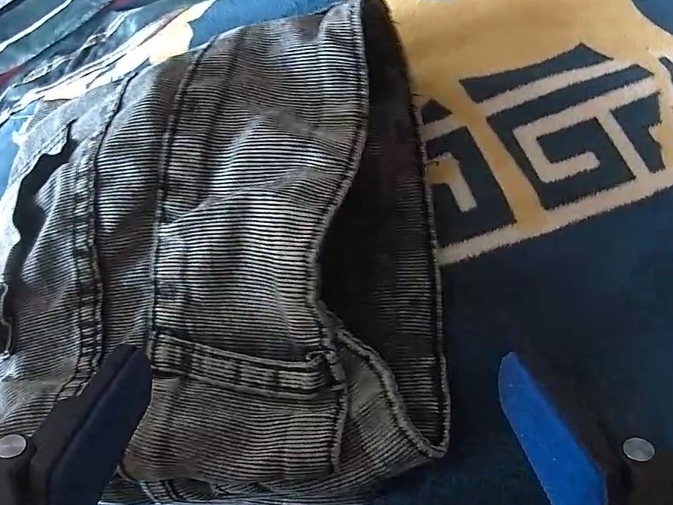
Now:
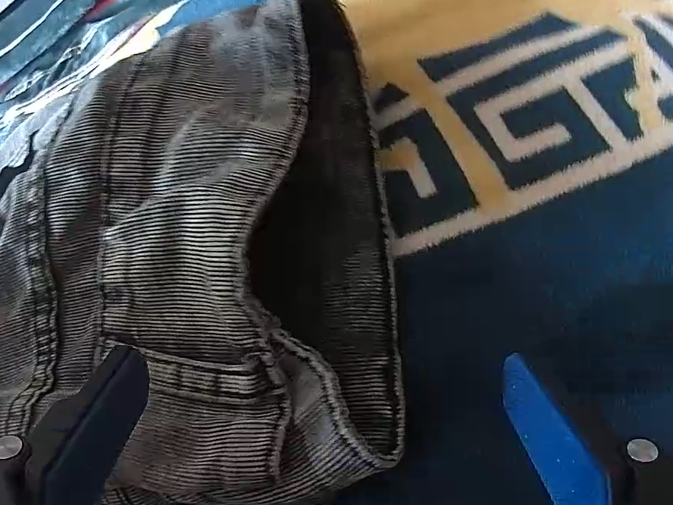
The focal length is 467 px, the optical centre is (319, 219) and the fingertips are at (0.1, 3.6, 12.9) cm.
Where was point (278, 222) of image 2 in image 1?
[340, 229]
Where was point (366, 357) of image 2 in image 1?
[415, 357]
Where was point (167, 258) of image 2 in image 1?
[229, 257]
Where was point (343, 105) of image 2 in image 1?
[396, 119]
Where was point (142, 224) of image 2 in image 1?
[203, 223]
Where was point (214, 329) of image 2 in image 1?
[276, 328]
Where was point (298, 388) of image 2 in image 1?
[355, 385]
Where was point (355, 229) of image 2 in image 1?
[405, 238]
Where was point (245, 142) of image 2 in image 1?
[310, 151]
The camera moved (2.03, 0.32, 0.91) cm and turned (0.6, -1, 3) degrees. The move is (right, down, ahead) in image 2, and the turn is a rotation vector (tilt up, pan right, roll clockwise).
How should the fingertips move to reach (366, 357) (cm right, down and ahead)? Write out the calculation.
Same point in image 1: (415, 357)
Lens distortion: small
Without the rotation = (415, 357) rotated by (-0.6, 1, -3) degrees = (431, 357)
Parallax in x = 431 − 366 = 65 px
Pixels from centre = 431 − 319 = 112 px
Depth = (focal length × move right − pixels from centre × move ahead) / parallax = (467 × 2.03 − 112 × 0.91) / 65 = (948.01 − 101.92) / 65 = 846.09 / 65 = 13.0 cm
Right of the camera ≈ 1.4 cm
Down from the camera ≈ 4.0 cm
From the fingertips = (right, down, depth) − fingertips = (1.4, 4.0, 13.0) − (0.1, 3.6, 12.9) = (1.3, 0.4, 0.1) cm
Between the fingers? yes
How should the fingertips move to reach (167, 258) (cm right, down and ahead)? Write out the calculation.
Same point in image 1: (229, 257)
Lens distortion: small
Without the rotation = (229, 257) rotated by (-0.6, 1, -3) degrees = (240, 266)
Parallax in x = 240 − 167 = 73 px
Pixels from centre = 240 − 319 = -79 px
Depth = (focal length × move right − pixels from centre × move ahead) / parallax = (467 × 2.03 − (-79) × 0.91) / 73 = (948.01 − (-71.89)) / 73 = 1019.9 / 73 = 14.0 cm
Right of the camera ≈ -4.8 cm
Down from the camera ≈ 1.2 cm
From the fingertips = (right, down, depth) − fingertips = (-4.8, 1.2, 14.0) − (0.1, 3.6, 12.9) = (-4.9, -2.4, 1.1) cm
Between the fingers? no
